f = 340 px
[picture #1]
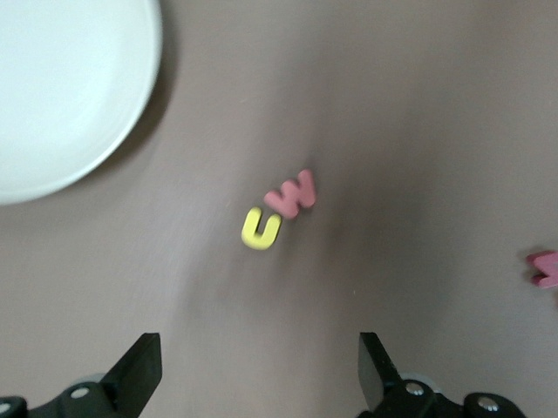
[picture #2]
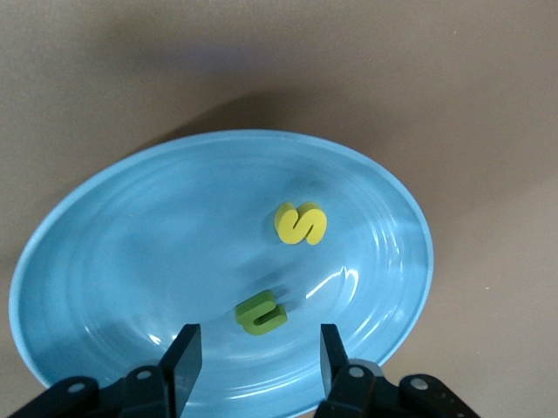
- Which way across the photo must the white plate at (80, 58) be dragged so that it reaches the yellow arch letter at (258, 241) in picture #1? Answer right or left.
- Right
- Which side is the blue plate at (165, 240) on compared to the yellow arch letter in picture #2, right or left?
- Left
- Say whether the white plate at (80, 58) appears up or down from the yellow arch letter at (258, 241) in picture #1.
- Up
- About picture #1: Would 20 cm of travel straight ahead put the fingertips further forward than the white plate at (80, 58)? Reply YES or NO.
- YES
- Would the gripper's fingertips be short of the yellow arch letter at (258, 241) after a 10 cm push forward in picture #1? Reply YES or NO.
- NO
